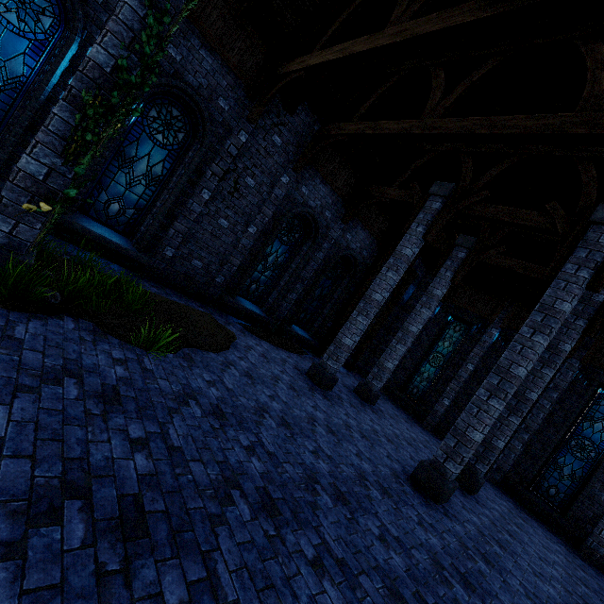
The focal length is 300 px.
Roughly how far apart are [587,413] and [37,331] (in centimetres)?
1631

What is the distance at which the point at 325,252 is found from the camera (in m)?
12.1

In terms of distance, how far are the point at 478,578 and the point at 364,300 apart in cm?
641

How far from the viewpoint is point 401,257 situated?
360 inches

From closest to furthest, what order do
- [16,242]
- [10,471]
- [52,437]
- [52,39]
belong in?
[10,471], [52,437], [16,242], [52,39]

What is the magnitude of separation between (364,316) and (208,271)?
513cm

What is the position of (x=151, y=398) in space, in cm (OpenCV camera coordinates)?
(-187, 120, 376)

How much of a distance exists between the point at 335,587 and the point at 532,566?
6417mm

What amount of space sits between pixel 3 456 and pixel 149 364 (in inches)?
91.8

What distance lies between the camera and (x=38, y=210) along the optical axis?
12.6ft

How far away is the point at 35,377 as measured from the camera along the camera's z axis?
2961mm

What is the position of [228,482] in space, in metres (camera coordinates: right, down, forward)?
(-0.79, 1.94, 3.25)

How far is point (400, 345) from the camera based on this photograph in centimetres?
1128

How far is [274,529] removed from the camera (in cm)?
303

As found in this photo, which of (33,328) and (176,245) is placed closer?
(33,328)

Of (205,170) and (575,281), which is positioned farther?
(205,170)

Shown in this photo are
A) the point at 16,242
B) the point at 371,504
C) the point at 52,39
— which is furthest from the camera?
the point at 52,39

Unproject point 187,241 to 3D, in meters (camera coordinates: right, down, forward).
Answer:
(-3.38, -1.80, 8.91)

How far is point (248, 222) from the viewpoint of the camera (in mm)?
9766

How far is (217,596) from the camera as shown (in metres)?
2.15

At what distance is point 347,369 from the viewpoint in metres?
16.0

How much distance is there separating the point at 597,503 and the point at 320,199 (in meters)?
14.1
